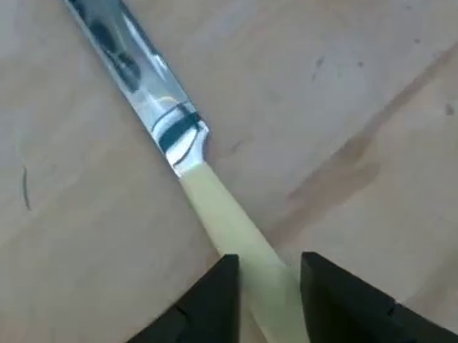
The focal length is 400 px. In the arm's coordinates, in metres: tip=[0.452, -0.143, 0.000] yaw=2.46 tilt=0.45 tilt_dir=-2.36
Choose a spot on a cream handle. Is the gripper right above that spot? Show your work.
Cream handle: pixel (225, 212)
Going straight down, the gripper lands at: (266, 267)
Offset right in the picture ~ -0.012 m
Offset up in the picture ~ 0.015 m
Picture right, in the arm's axes = (cos(yaw), sin(yaw)) = (cos(2.46), sin(2.46)) = (-0.777, 0.630)
Picture up, in the arm's axes = (-sin(yaw), cos(yaw)) = (-0.630, -0.777)
Move = offset right * picture right + offset up * picture up = -0.012 * (-0.777, 0.630) + 0.015 * (-0.630, -0.777) = (0.000, -0.019) m
New position = tip + move = (0.452, -0.143) + (0.000, -0.019) = (0.452, -0.162) m
Length of the move = sqrt(0.000**2 + (-0.019)**2) = 0.019 m
Lined up (within 0.02 m)? 0.019 < 0.02, so yes
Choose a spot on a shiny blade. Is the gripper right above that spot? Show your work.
Shiny blade: pixel (121, 46)
Going straight down, the gripper lands at: (266, 267)
Offset right in the picture ~ -0.042 m
Offset up in the picture ~ 0.064 m
Picture right, in the arm's axes = (cos(yaw), sin(yaw)) = (cos(2.46), sin(2.46)) = (-0.777, 0.630)
Picture up, in the arm's axes = (-sin(yaw), cos(yaw)) = (-0.630, -0.777)
Move = offset right * picture right + offset up * picture up = -0.042 * (-0.777, 0.630) + 0.064 * (-0.630, -0.777) = (-0.008, -0.076) m
New position = tip + move = (0.452, -0.143) + (-0.008, -0.076) = (0.444, -0.219) m
Length of the move = sqrt((-0.008)**2 + (-0.076)**2) = 0.076 m
Lined up (within 0.02 m)? 0.076 >= 0.02, so no
